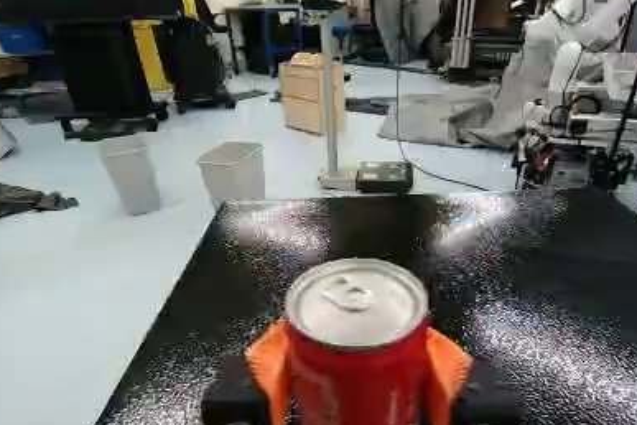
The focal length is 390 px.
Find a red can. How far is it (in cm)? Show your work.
Location: (356, 312)
Edges: (292, 378), (423, 378)
Span in pixels = 423 - 292 = 131 px
Physical span: about 5.3 cm
Distance = focal length * physical span / span in pixels = 390 * 5.3 / 131 = 15.8 cm
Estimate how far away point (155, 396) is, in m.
0.251
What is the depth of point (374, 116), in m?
4.062
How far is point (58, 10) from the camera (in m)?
3.035
